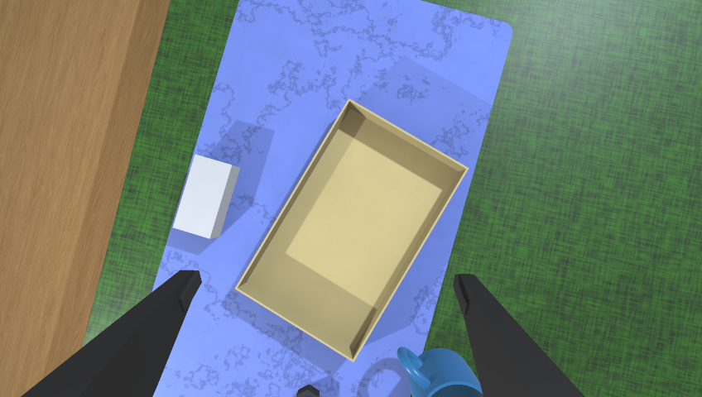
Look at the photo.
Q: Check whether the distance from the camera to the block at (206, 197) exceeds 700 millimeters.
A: no
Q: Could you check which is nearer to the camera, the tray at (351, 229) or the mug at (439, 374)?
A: the mug
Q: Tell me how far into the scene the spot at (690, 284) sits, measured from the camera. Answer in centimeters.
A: 40.9 centimeters
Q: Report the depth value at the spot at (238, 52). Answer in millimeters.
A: 435 millimeters
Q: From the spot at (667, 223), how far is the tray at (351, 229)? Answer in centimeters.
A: 37.4 centimeters
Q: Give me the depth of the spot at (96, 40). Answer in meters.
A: 1.423 meters
